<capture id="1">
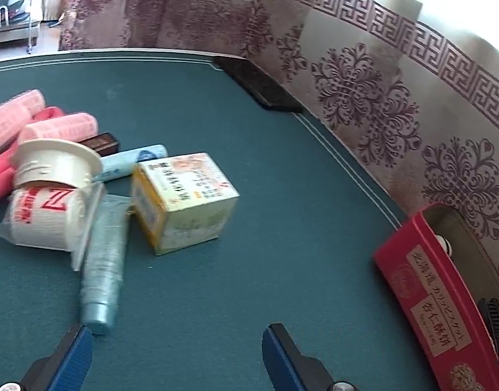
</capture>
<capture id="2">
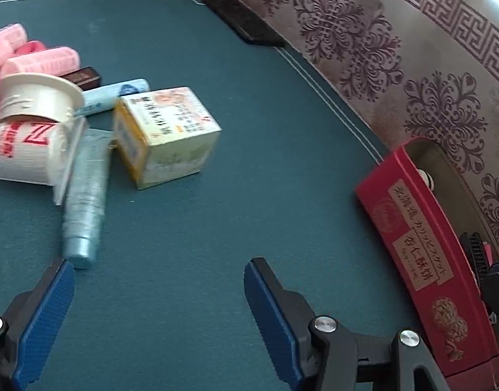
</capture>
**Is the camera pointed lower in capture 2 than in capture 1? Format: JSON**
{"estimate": "yes"}

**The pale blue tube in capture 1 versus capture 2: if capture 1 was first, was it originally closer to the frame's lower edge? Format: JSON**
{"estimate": "yes"}

